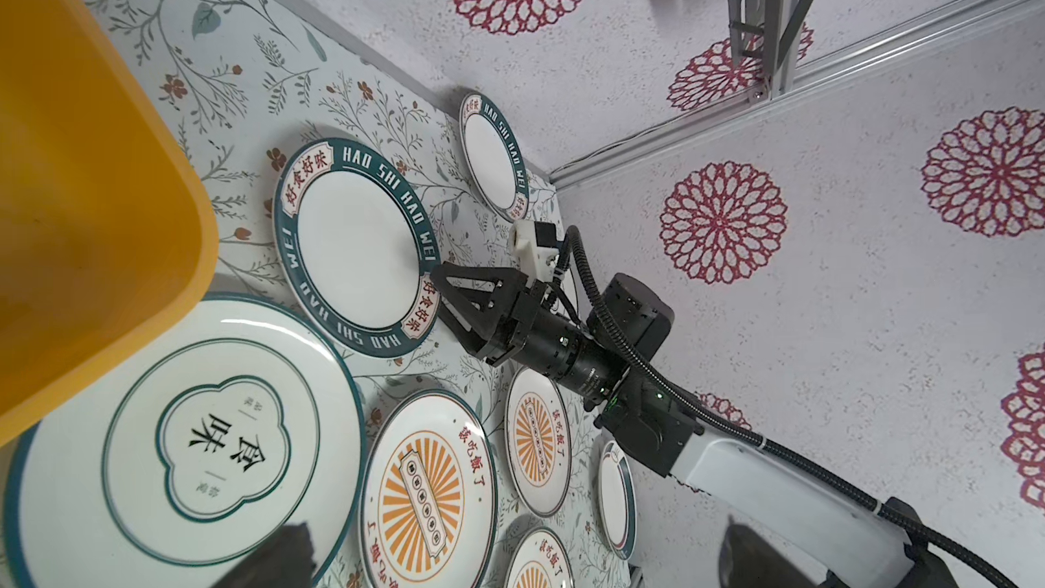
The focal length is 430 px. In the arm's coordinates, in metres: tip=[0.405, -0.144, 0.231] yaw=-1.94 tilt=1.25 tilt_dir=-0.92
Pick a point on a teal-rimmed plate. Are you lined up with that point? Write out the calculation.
Teal-rimmed plate: pixel (211, 445)
Going straight down, the gripper lands at: (99, 547)
Offset right in the image ~ 0.035 m
Offset up in the image ~ 0.048 m
Image right, in the arm's axes = (cos(yaw), sin(yaw)) = (cos(-1.94), sin(-1.94)) = (-0.361, -0.933)
Image up, in the arm's axes = (-sin(yaw), cos(yaw)) = (0.933, -0.361)
Move = offset right * image right + offset up * image up = 0.035 * (-0.361, -0.933) + 0.048 * (0.933, -0.361) = (0.032, -0.050) m
Target = tip + move = (0.405, -0.144) + (0.032, -0.050) = (0.437, -0.194) m
Distance to move = sqrt(0.032**2 + (-0.050)**2) = 0.059 m
Lined up (within 0.02 m)? 0.059 >= 0.02, so no
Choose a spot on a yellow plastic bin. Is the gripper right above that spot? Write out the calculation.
Yellow plastic bin: pixel (73, 231)
Going straight down, the gripper lands at: (99, 547)
Offset right in the image ~ -0.057 m
Offset up in the image ~ 0.130 m
Image right, in the arm's axes = (cos(yaw), sin(yaw)) = (cos(-1.94), sin(-1.94)) = (-0.361, -0.933)
Image up, in the arm's axes = (-sin(yaw), cos(yaw)) = (0.933, -0.361)
Move = offset right * image right + offset up * image up = -0.057 * (-0.361, -0.933) + 0.130 * (0.933, -0.361) = (0.142, 0.006) m
Target = tip + move = (0.405, -0.144) + (0.142, 0.006) = (0.547, -0.138) m
Distance to move = sqrt(0.142**2 + 0.006**2) = 0.142 m
Lined up (within 0.02 m)? 0.142 >= 0.02, so no
